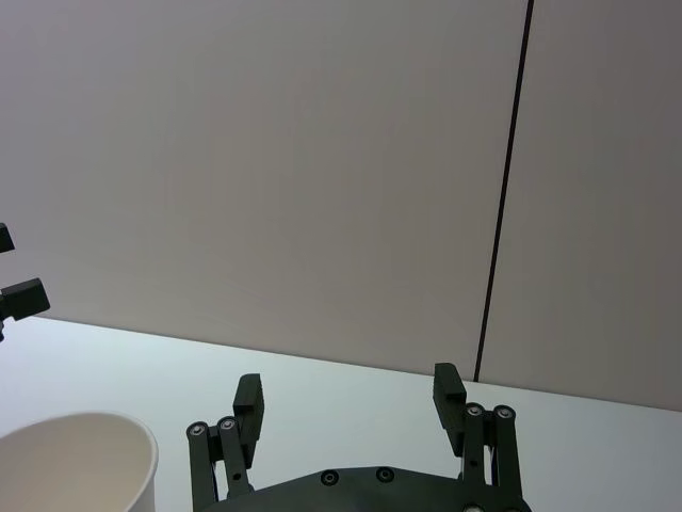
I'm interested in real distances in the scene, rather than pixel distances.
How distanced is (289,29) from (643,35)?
26.5 centimetres

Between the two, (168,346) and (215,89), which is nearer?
(215,89)

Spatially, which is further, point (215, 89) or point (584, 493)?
point (215, 89)

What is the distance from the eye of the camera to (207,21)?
1.197 feet

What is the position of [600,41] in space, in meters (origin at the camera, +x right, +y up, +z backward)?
(0.190, 0.156, -0.301)

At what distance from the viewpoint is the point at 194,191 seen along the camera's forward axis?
0.429 meters

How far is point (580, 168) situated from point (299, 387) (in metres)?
0.318

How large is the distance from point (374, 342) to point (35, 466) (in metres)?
0.299

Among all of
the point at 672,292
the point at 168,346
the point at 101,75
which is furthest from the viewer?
the point at 168,346

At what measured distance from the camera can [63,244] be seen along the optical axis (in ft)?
1.625

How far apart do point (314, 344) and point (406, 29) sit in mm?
312

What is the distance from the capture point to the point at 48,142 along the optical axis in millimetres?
449

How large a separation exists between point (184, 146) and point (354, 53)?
18.8 cm

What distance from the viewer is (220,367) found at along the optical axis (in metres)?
0.448

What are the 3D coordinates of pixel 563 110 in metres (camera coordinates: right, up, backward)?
(0.174, 0.113, -0.322)

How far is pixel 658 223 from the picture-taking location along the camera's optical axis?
33.2 cm

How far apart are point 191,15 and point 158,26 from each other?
0.035m

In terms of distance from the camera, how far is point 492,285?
385mm

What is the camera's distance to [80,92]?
0.419 m

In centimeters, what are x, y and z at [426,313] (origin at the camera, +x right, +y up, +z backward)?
(8.7, -5.5, -41.0)

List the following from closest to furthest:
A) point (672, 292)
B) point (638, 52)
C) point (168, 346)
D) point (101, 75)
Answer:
point (638, 52) → point (672, 292) → point (101, 75) → point (168, 346)

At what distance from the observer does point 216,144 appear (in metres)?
0.405

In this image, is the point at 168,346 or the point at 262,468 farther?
the point at 168,346
